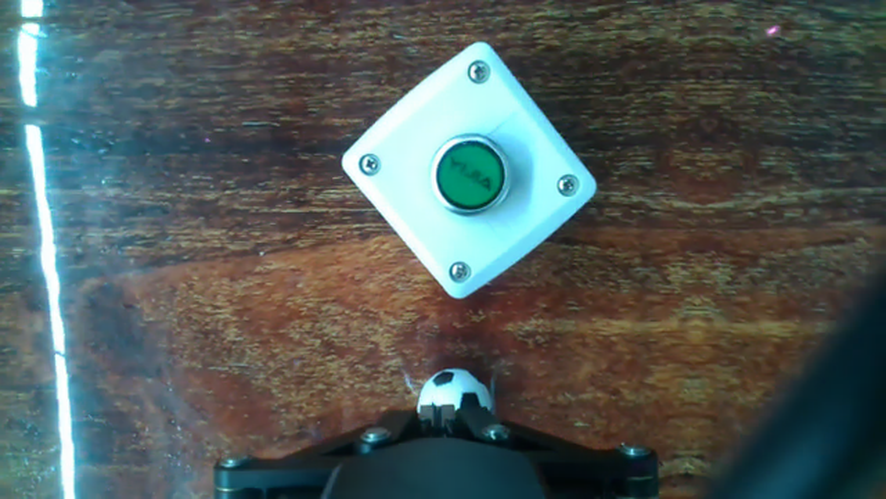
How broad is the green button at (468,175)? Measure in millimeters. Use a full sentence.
The width of the green button at (468,175) is 25 mm.
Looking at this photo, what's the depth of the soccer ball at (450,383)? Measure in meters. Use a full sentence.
The z-distance from the camera to the soccer ball at (450,383) is 0.291 m.
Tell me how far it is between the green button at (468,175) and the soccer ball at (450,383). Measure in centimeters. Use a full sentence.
The distance of the green button at (468,175) from the soccer ball at (450,383) is about 11.5 cm.
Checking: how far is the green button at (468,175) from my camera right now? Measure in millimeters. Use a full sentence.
Relative to the camera, the green button at (468,175) sits at a depth of 218 mm.
